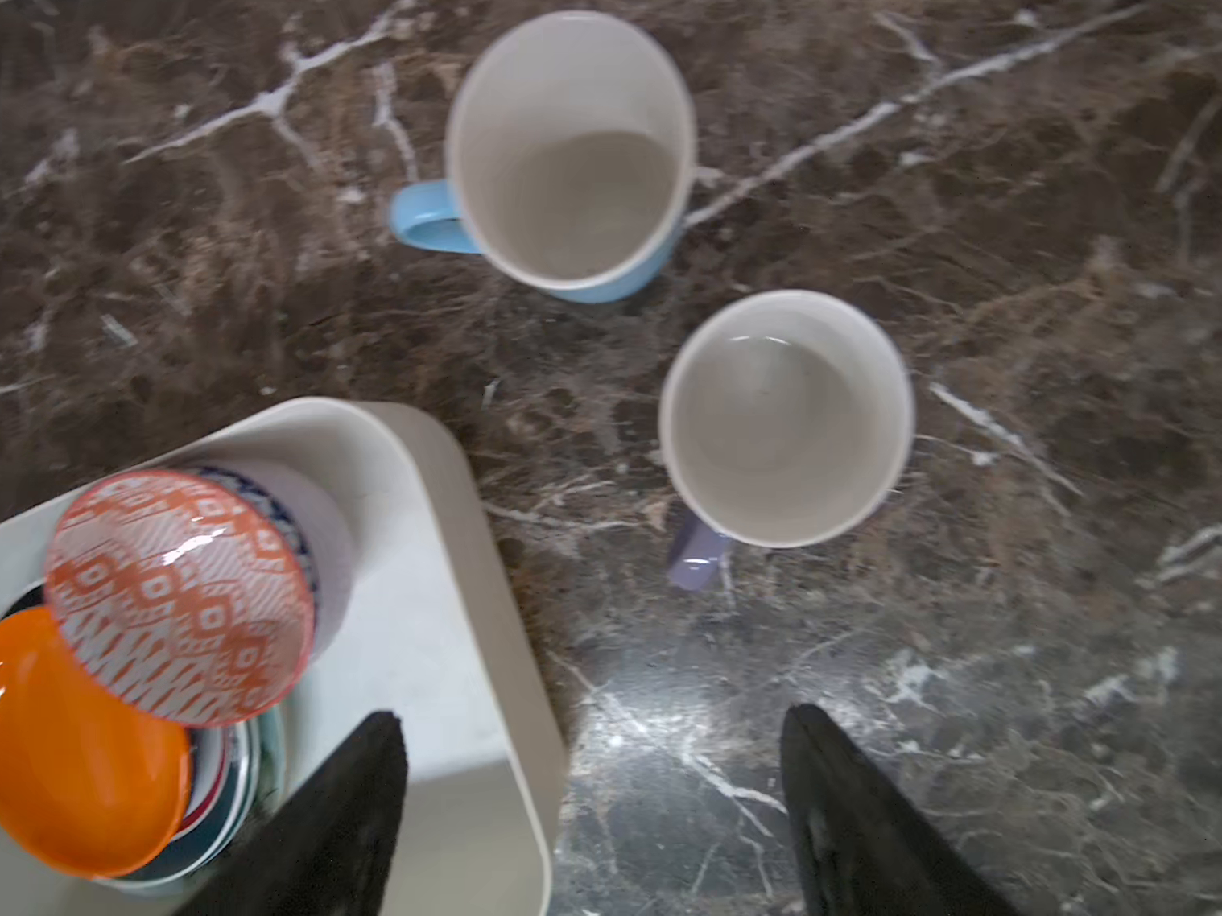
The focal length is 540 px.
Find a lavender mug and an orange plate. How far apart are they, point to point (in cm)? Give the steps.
Lavender mug: pixel (784, 418), depth ≈ 27.7 cm
Orange plate: pixel (63, 770), depth ≈ 31.8 cm
Gap in the image plane ≈ 45.3 cm
Depth gap = 31.8 − 27.7 = 4.1 cm
Straight-line distance = √(gap in the image plane² + depth gap²) = √(45.3² + 4.1²) = 45.5 cm
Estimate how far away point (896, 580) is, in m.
0.276
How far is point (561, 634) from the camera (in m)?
0.306
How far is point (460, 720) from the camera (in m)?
0.318
